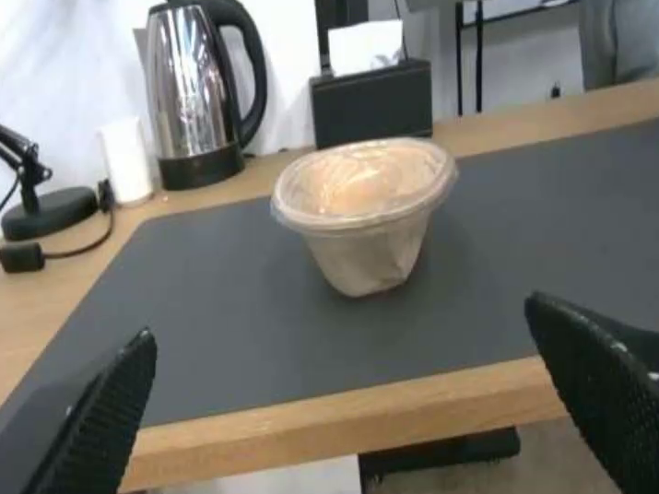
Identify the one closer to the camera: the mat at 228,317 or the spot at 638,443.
The spot at 638,443.
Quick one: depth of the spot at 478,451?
132.1 cm.
